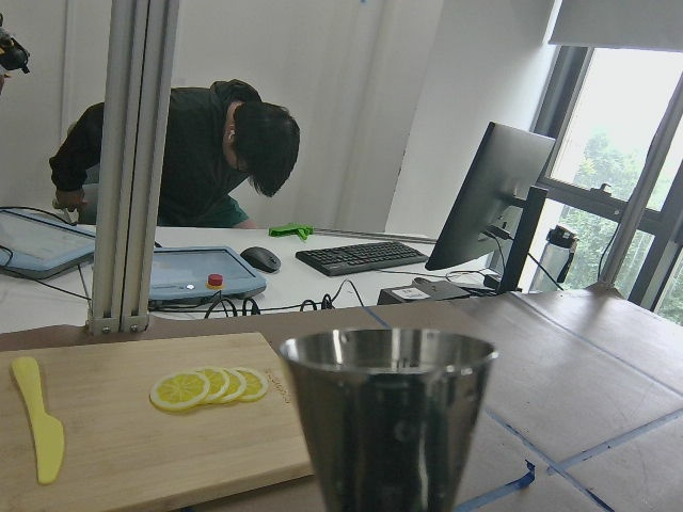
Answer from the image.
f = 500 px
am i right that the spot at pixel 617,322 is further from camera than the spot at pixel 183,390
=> yes
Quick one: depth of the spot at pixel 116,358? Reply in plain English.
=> The z-distance from the camera to the spot at pixel 116,358 is 21.5 inches.
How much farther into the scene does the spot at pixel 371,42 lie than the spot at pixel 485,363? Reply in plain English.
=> The depth gap between the spot at pixel 485,363 and the farther spot at pixel 371,42 is 87.8 inches.
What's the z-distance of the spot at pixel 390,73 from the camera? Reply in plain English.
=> The distance between the camera and the spot at pixel 390,73 comes out to 96.0 inches.
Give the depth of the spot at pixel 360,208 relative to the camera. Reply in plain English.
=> The camera sees the spot at pixel 360,208 at a depth of 104.1 inches.
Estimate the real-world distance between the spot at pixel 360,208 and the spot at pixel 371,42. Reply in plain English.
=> The distance of the spot at pixel 360,208 from the spot at pixel 371,42 is about 33.0 inches.
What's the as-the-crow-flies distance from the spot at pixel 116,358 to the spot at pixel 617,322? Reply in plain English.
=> The spot at pixel 617,322 lies at a distance from the spot at pixel 116,358 of about 39.8 inches.
